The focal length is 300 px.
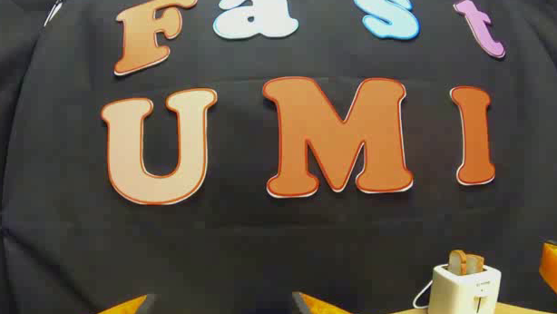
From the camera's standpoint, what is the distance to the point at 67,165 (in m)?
0.627

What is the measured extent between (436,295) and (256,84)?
29.48 inches

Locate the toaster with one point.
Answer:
(464, 299)

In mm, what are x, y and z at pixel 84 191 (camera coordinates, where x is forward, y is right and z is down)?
(623, -497, 97)

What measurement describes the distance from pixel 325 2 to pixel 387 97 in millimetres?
389

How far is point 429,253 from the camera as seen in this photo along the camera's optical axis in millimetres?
658

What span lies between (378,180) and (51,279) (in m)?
0.922

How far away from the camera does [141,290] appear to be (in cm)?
60.7

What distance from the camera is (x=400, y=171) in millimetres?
671

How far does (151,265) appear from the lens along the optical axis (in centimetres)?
61.8

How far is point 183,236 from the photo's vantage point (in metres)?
0.635

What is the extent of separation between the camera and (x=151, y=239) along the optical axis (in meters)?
0.626

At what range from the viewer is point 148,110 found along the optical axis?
67.3cm

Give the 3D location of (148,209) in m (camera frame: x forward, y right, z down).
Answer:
(0.635, -0.311, 0.142)

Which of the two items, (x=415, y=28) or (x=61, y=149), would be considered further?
(x=415, y=28)

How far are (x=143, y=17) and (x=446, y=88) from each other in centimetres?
93.0

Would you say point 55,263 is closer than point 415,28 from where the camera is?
Yes
